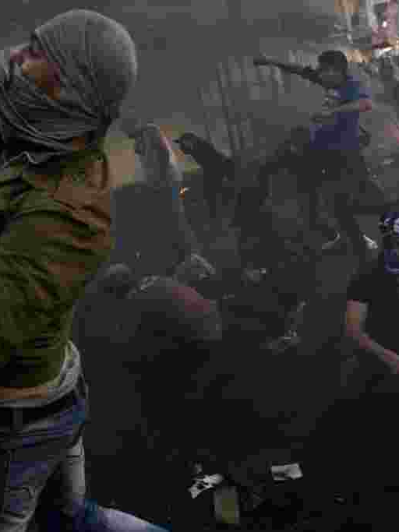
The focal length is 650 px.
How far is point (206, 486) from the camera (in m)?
3.80
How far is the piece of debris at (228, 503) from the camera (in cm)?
354.1
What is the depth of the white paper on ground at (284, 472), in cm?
376.1
